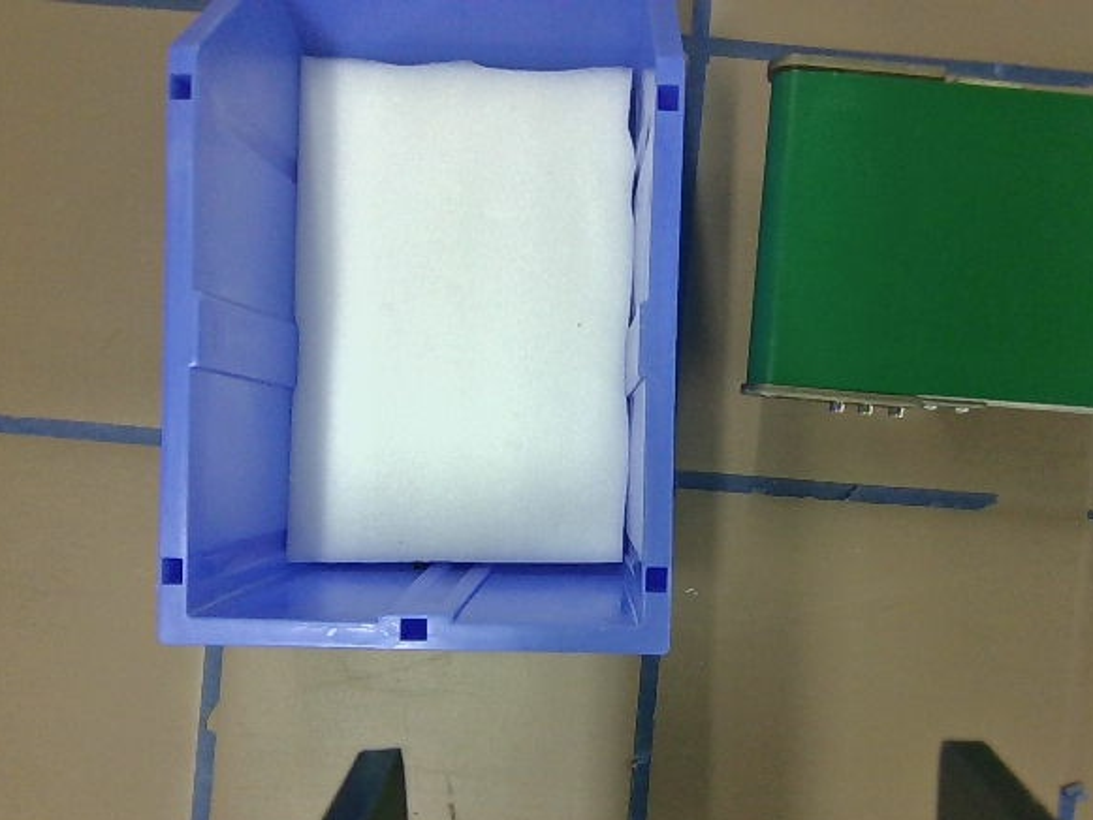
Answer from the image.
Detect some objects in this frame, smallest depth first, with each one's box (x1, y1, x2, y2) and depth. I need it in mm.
1. blue plastic bin: [158, 0, 685, 653], 374 mm
2. white foam sheet: [288, 58, 634, 562], 442 mm

